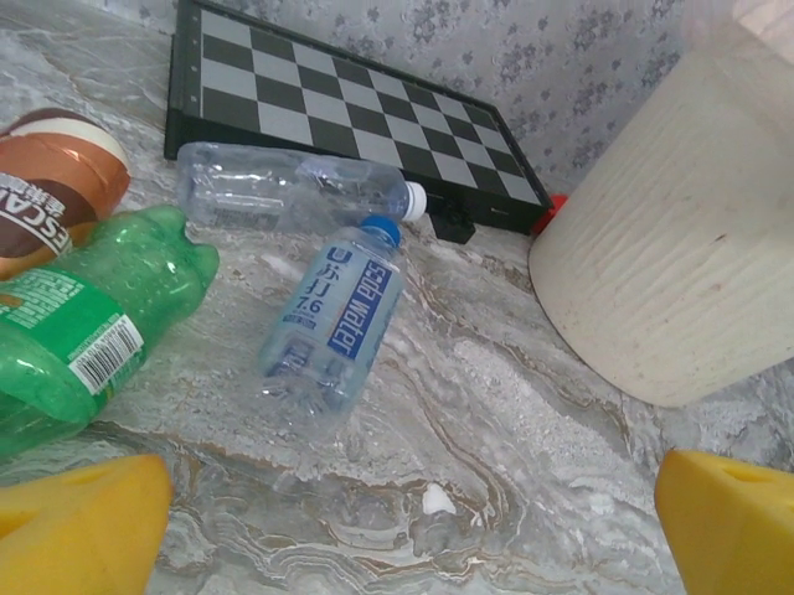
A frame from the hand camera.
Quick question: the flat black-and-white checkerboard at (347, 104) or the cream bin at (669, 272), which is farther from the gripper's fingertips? flat black-and-white checkerboard
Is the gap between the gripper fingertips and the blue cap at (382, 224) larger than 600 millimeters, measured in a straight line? no
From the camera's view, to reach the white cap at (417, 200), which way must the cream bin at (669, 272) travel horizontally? left
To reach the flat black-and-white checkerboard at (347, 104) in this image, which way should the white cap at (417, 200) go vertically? up
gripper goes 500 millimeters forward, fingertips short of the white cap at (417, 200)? no
